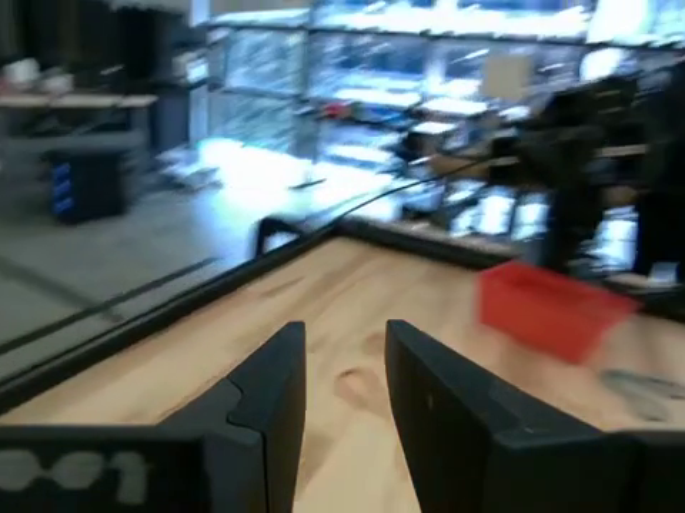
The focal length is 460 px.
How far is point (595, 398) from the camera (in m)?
0.445
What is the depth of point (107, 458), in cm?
3.5
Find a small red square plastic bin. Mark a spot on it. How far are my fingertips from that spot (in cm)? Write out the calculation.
Where the fingertips would meet: pixel (351, 342), depth ≈ 11.0 cm
Small red square plastic bin: pixel (554, 312), depth ≈ 50.0 cm
Forward = object depth - fingertip depth = 50.0 - 11.0 = 39.0 cm
Right of the fingertips ≈ 25.7 cm
Down from the fingertips ≈ 3.6 cm
Distance = √(forward² + right² + down²) = √(39.0² + 25.7² + 3.6²) = 46.8 cm
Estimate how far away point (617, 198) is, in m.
0.606
